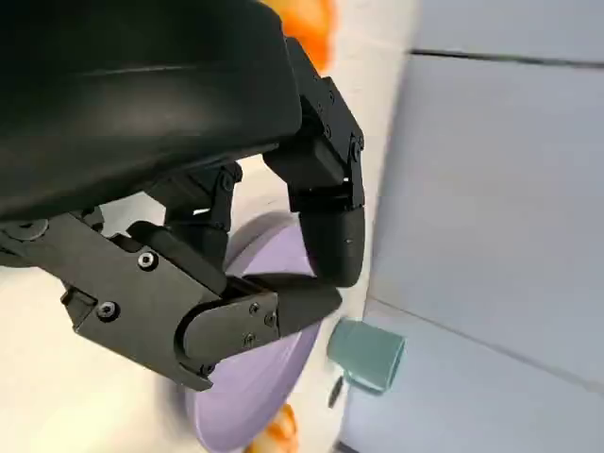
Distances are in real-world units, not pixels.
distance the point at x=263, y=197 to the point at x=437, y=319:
42.4 centimeters
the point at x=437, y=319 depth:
59.3 centimeters
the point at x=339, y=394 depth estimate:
68.3 centimeters
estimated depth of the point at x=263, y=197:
28.9 centimeters
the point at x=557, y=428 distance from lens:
53.3 centimeters
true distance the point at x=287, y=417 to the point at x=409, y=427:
38.2 centimeters
